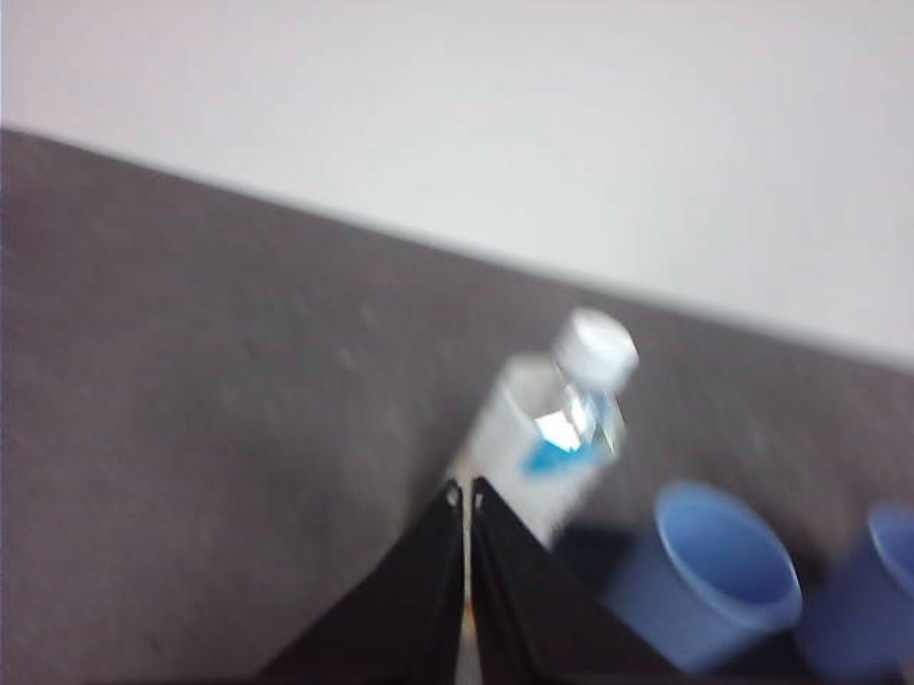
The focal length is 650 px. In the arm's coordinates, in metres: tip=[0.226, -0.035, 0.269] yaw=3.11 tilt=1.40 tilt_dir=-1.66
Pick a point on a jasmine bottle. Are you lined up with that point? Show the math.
Jasmine bottle: pixel (554, 443)
Going straight down, the gripper lands: below the image
Gap right in the image ≈ 0.062 m
Gap up in the image ≈ 0.124 m
Image right, in the arm's axes = (cos(yaw), sin(yaw)) = (cos(3.11), sin(3.11)) = (-1.000, 0.032)
Image up, in the arm's axes = (-sin(yaw), cos(yaw)) = (-0.032, -1.000)
Move = gap right × image right + gap up × image up = 0.062 × (-1.000, 0.032) + 0.124 × (-0.032, -1.000) = (-0.066, -0.122) m
Goal = tip + move = (0.226, -0.035) + (-0.066, -0.122) = (0.160, -0.157) m
Length of the move = √((-0.066)² + (-0.122)²) = 0.139 m
Lined up (within 0.02 m)? 0.139 ≥ 0.02, so no
